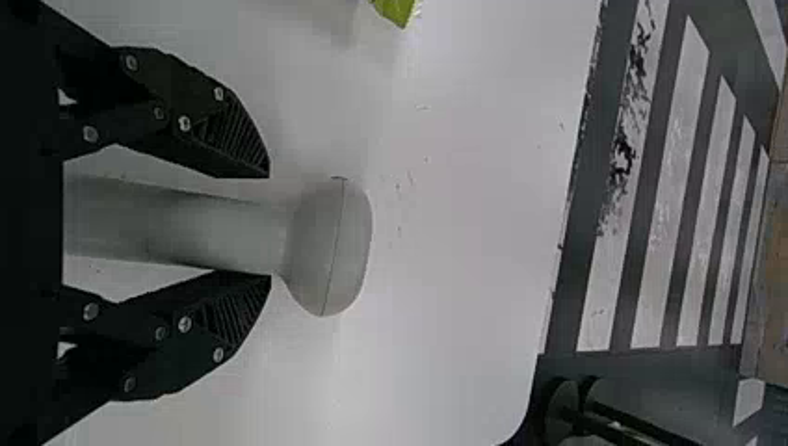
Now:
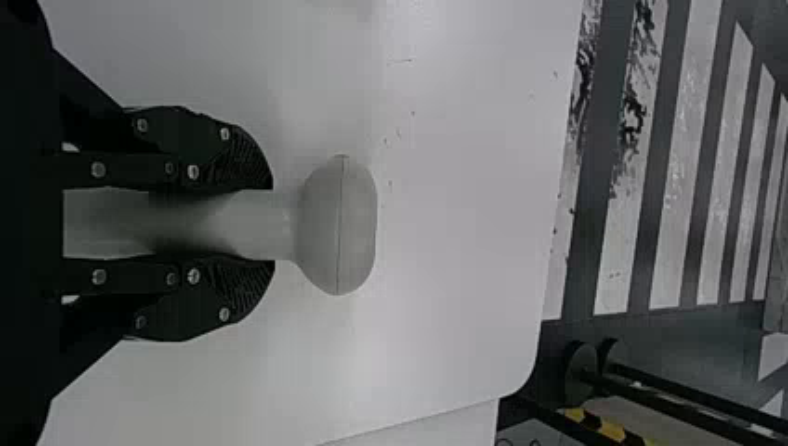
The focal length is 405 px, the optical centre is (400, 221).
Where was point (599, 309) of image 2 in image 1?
[582, 346]
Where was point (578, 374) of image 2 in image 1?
[559, 411]
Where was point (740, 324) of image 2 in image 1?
[717, 367]
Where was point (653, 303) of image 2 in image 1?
[634, 343]
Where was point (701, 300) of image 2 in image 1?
[681, 341]
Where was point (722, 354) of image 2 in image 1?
[699, 397]
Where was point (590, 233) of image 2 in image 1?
[576, 269]
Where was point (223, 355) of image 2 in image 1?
[218, 399]
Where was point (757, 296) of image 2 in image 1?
[734, 340]
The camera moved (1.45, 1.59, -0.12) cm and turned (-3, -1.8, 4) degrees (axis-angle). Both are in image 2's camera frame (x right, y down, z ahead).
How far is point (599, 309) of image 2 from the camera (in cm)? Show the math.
Same point in image 1: (582, 346)
Lens distortion: small
Without the rotation = (582, 346) rotated by (3, 1.8, -4) degrees = (602, 311)
Disparity in x = 602 - 599 = 3 px, too small to triangulate
Depth ≈ 212.5 cm
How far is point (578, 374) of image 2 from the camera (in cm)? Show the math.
Same point in image 1: (559, 411)
Lens distortion: small
Without the rotation = (559, 411) rotated by (3, 1.8, -4) degrees = (582, 376)
Disparity in x = 582 - 578 = 4 px, too small to triangulate
Depth ≈ 196.0 cm
